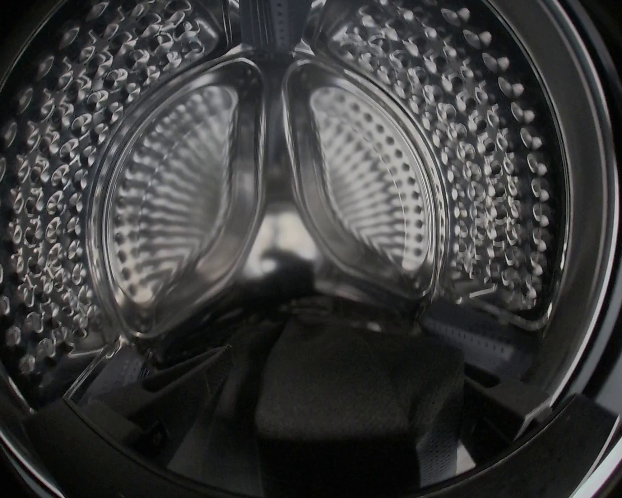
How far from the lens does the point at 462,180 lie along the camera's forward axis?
0.588 ft

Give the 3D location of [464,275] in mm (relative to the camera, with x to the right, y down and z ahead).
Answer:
(216, 38, 216)

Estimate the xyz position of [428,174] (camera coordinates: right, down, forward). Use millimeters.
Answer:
(158, -100, 217)

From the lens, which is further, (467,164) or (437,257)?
(437,257)

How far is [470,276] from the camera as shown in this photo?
207 mm

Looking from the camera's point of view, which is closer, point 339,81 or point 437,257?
point 339,81

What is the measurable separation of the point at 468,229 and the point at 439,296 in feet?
0.370

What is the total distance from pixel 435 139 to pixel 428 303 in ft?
0.753

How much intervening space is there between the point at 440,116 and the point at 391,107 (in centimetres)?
5.9

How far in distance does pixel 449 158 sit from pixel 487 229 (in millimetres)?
95

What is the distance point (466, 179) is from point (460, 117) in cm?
7.3

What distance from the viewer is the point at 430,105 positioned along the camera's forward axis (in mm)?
150

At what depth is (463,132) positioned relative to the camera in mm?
142

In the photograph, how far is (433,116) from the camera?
0.158 metres

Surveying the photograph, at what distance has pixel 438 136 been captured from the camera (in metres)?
0.171

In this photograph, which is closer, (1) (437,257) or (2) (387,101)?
(2) (387,101)

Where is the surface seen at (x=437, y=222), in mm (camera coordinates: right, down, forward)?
(182, -38, 236)

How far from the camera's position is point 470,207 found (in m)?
0.183

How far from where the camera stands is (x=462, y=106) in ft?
0.405

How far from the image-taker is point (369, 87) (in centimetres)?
16.9

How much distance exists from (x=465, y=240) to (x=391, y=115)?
186 millimetres
